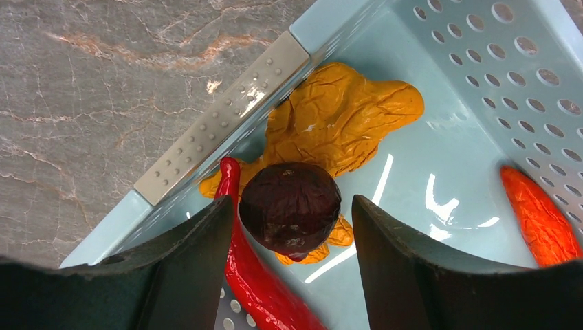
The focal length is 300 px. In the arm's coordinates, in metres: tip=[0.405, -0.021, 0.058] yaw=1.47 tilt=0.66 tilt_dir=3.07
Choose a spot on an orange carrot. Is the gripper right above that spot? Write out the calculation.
Orange carrot: pixel (540, 213)
Going straight down, the gripper lands at: (292, 202)
Error right in the picture ≈ 0.145 m
Error up in the picture ≈ -0.016 m
Picture right, in the arm's axes = (cos(yaw), sin(yaw)) = (cos(1.47), sin(1.47)) = (0.101, 0.995)
Picture up, in the arm's axes = (-sin(yaw), cos(yaw)) = (-0.995, 0.101)
Move = error right * picture right + error up * picture up = 0.145 * (0.101, 0.995) + (-0.016) * (-0.995, 0.101) = (0.031, 0.143) m
New position = tip + move = (0.405, -0.021) + (0.031, 0.143) = (0.436, 0.122) m
Length of the move = sqrt(0.031^2 + 0.143^2) = 0.146 m
Lined up (within 0.02 m)? 0.146 >= 0.02, so no
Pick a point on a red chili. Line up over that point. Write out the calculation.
Red chili: pixel (258, 282)
Going straight down, the gripper lands at: (292, 202)
Error right in the picture ≈ -0.022 m
Error up in the picture ≈ -0.059 m
Picture right, in the arm's axes = (cos(yaw), sin(yaw)) = (cos(1.47), sin(1.47)) = (0.101, 0.995)
Picture up, in the arm's axes = (-sin(yaw), cos(yaw)) = (-0.995, 0.101)
Move = error right * picture right + error up * picture up = -0.022 * (0.101, 0.995) + (-0.059) * (-0.995, 0.101) = (0.056, -0.028) m
New position = tip + move = (0.405, -0.021) + (0.056, -0.028) = (0.461, -0.049) m
Length of the move = sqrt(0.056^2 + (-0.028)^2) = 0.063 m
Lined up already (within 0.02 m)? 0.063 >= 0.02, so no
